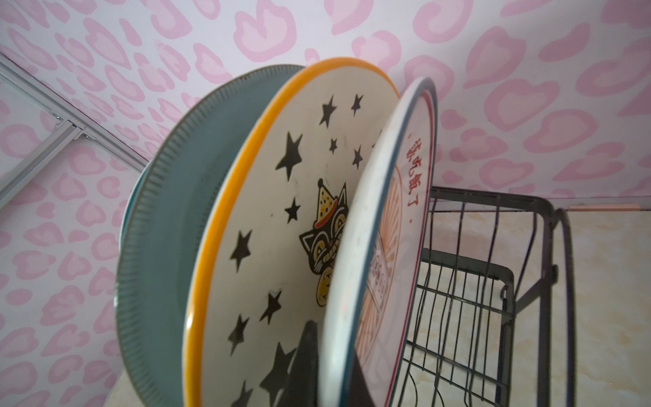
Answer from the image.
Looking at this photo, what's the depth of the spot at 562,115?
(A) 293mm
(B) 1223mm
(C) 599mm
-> (A) 293mm
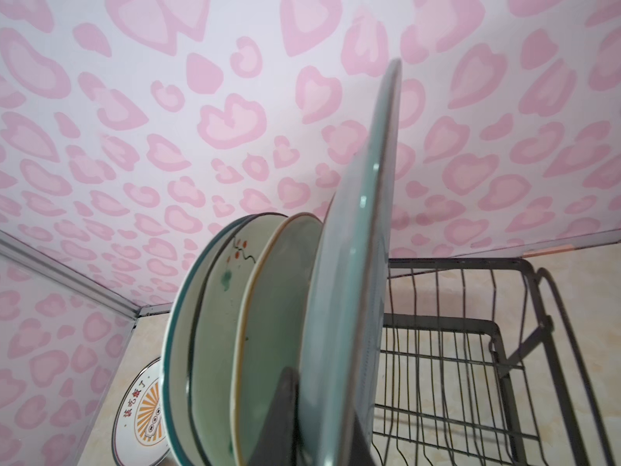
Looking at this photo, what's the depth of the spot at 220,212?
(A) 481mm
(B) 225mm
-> (A) 481mm
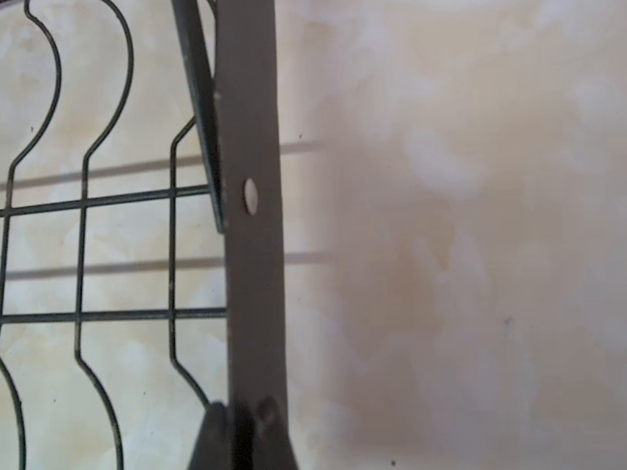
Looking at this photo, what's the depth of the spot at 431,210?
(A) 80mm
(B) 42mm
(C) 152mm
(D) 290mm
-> (C) 152mm
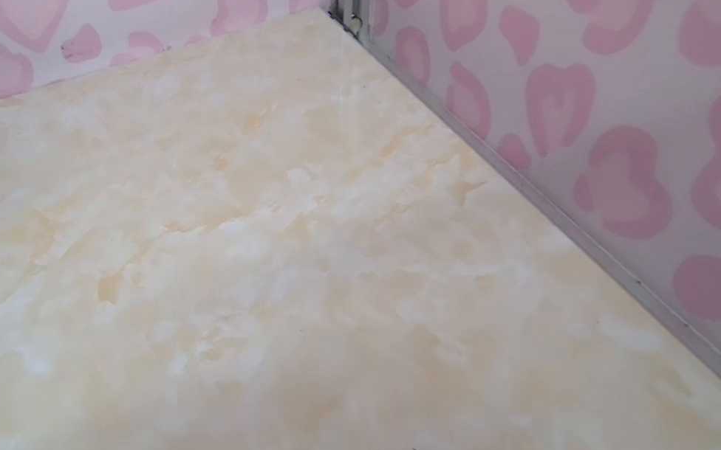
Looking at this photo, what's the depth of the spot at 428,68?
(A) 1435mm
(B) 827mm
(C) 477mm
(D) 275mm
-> (C) 477mm
